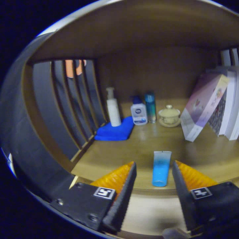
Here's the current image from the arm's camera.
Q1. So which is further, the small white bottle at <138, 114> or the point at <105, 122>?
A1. point at <105, 122>

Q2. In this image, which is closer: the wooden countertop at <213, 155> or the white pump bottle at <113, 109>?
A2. wooden countertop

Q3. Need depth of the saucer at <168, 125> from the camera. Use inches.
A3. 14.1

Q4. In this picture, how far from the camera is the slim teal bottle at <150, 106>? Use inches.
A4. 15.9

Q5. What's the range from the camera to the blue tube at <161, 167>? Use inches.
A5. 7.5

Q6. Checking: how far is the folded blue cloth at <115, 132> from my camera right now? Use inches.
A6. 15.2

